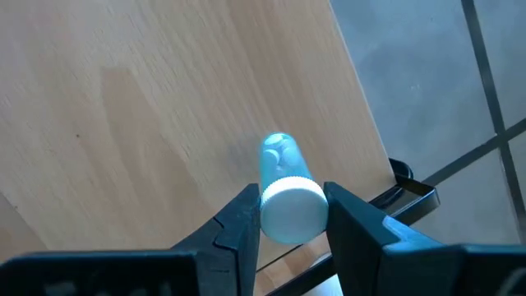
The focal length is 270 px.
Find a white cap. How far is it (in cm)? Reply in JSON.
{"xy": [294, 205], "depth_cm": 9.1}
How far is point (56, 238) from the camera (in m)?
0.135
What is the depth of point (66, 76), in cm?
12.7
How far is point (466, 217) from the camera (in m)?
1.499
